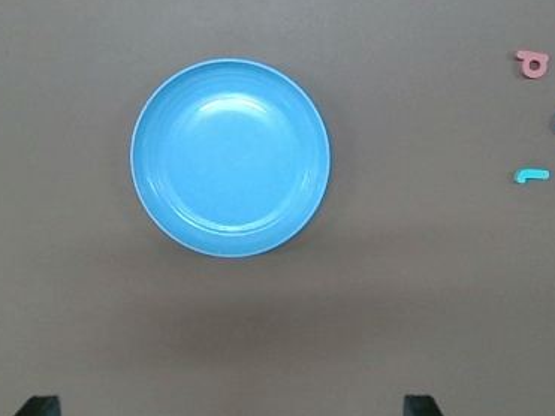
**Question:** Please tell me the depth of the blue plate located at x=231, y=159 as seen from the camera.
1: 23 in 2: 49 in 3: 11 in
**Answer:** 1

**Question:** Tell me if the spot at x=166, y=223 is nearer to the camera than 40 in.
1: Yes 2: No
**Answer:** 1

**Question:** How far from the camera would you say the spot at x=525, y=373 is?
1: 88 in 2: 25 in 3: 47 in 4: 14 in
**Answer:** 2

**Question:** Does the spot at x=163, y=355 lie beyond 10 in of the camera?
1: Yes 2: No
**Answer:** 1

